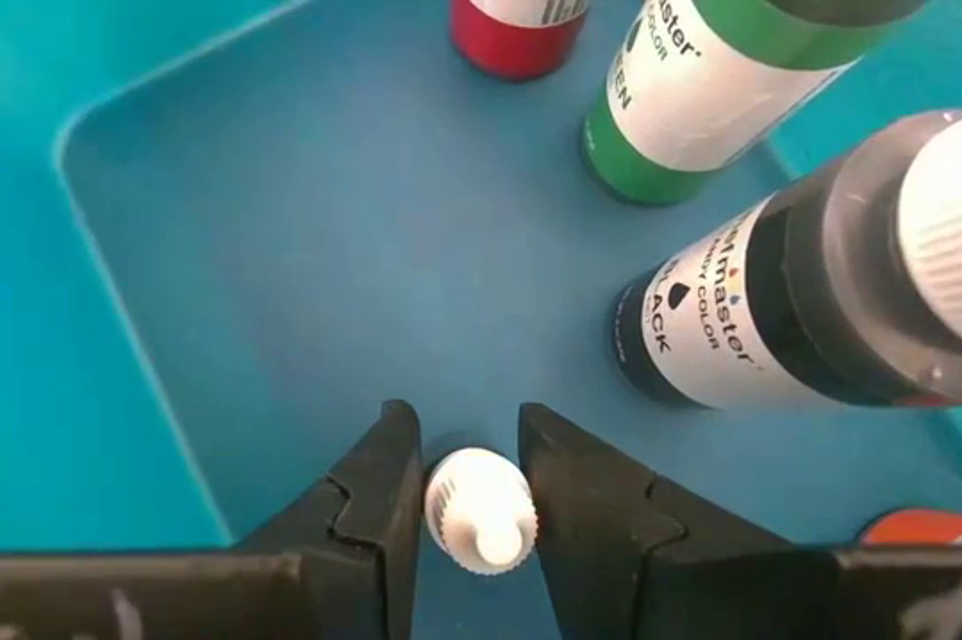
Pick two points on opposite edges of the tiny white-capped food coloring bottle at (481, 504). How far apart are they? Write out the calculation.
Real span ≈ 2.0 cm
Edges: (481, 448), (481, 574)
Span in pixels = 574 − 448 = 126 px
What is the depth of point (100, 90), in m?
0.150
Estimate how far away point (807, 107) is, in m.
0.136
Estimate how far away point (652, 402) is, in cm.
14.0
